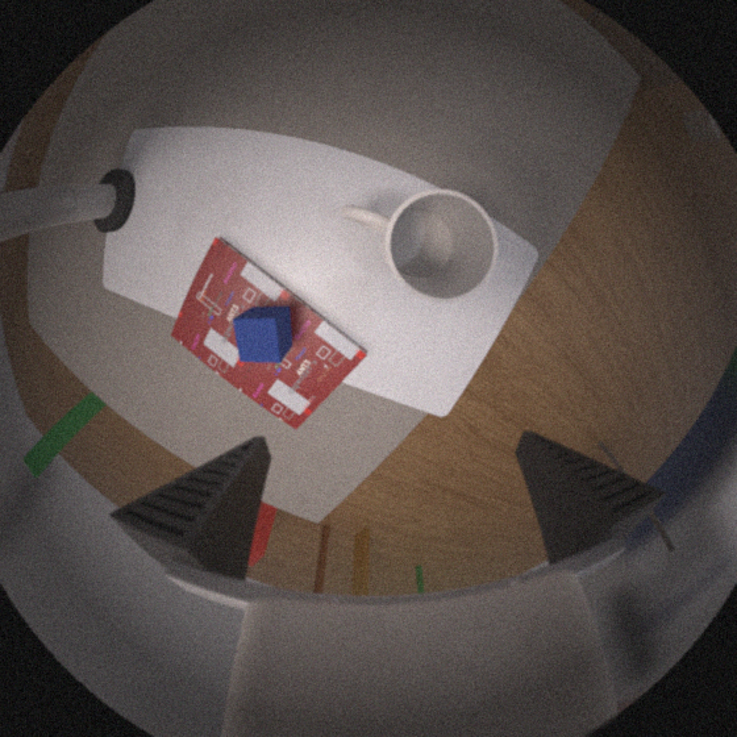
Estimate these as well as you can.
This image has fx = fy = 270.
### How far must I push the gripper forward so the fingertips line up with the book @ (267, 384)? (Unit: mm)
190 mm

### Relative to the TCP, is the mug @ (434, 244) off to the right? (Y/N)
Y

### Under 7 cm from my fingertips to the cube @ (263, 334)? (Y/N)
N

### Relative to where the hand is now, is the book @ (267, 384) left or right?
left

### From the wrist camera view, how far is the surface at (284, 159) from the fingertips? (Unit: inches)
10.7 in

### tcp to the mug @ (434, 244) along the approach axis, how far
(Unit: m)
0.192 m

